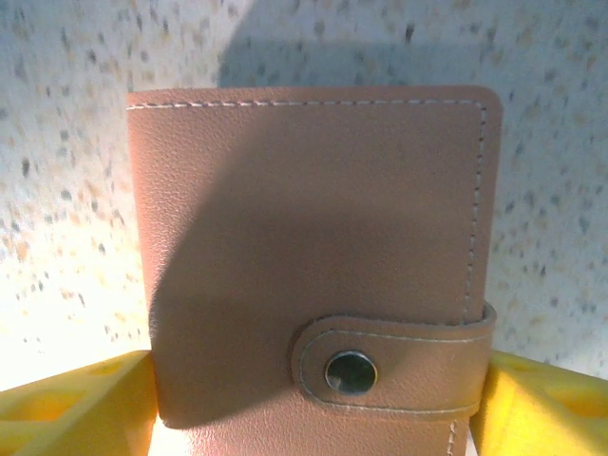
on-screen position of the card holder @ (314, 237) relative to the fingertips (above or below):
above
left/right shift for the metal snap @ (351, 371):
right by 0.8 centimetres
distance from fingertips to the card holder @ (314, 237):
4.0 centimetres
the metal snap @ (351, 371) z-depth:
7.2 centimetres
